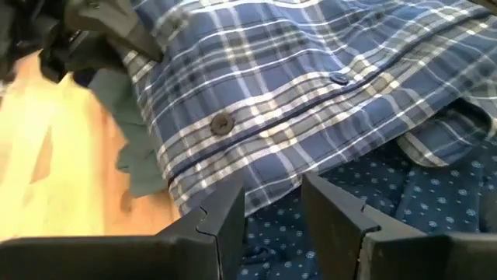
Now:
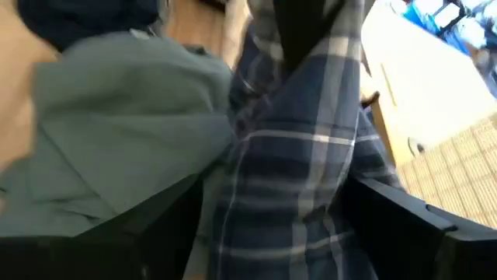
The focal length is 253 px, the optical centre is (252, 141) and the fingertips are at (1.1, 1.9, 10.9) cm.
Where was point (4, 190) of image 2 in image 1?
[126, 167]
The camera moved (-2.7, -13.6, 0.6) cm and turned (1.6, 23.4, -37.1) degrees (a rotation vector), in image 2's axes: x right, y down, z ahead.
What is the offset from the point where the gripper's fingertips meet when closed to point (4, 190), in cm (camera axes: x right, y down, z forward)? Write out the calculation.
Match in image 1: (126, 167)
Lens distortion: small
With the camera's turn undone = (126, 167) rotated by (-1.6, -23.4, 37.1) degrees = (-26, 32)
Shift in y = 32 - 190 = -158 px
Pixels from centre = 32 - 141 = -109 px
Depth = (focal length × move down - pixels from centre × move ahead) / shift = (253 × (-13.6) - (-109) × 0.6) / (-158) = (-3440.8 - (-65.4)) / (-158) = -3375.4 / (-158) = 21.4 cm
Right of the camera ≈ -21.2 cm
Down from the camera ≈ 4.2 cm
Offset = (right, down, depth) - fingertips = (-21.2, 4.2, 21.4) - (1.1, 1.9, 10.9) = (-22.3, 2.3, 10.5) cm
Between the fingers? no
